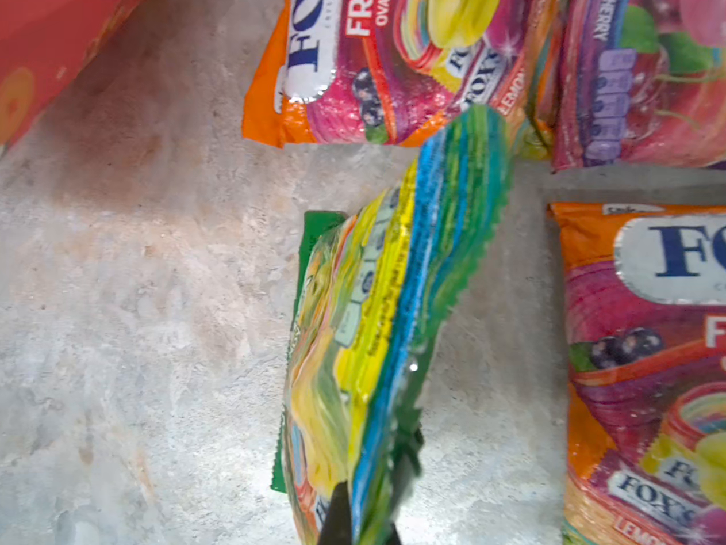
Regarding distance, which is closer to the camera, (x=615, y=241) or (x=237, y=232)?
(x=615, y=241)

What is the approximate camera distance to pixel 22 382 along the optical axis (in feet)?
0.824

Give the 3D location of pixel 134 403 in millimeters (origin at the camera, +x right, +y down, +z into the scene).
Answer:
(-138, 74, 230)

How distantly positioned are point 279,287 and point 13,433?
0.683 ft

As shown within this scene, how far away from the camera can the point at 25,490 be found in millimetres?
243

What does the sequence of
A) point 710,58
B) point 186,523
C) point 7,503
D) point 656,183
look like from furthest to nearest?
point 7,503, point 186,523, point 656,183, point 710,58

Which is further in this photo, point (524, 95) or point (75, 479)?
point (75, 479)

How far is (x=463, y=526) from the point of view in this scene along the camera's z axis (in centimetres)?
18.1

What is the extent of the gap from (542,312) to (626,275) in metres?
0.040

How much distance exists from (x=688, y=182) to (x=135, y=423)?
1.016ft

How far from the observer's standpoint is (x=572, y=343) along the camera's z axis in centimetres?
16.0

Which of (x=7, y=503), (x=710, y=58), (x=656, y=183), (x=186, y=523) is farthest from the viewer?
(x=7, y=503)

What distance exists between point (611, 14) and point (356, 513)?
19.1 cm

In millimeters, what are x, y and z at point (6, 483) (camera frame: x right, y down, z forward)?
(-235, 130, 247)

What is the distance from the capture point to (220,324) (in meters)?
0.221

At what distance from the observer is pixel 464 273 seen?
0.240 ft

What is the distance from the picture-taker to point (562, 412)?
0.176 metres

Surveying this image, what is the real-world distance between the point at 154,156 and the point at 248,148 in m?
0.065

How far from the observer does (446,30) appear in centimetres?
17.1

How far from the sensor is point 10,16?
112mm

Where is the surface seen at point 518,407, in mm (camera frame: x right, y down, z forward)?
(73, 60, 181)

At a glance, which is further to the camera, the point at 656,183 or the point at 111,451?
the point at 111,451

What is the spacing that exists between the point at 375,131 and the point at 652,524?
187mm
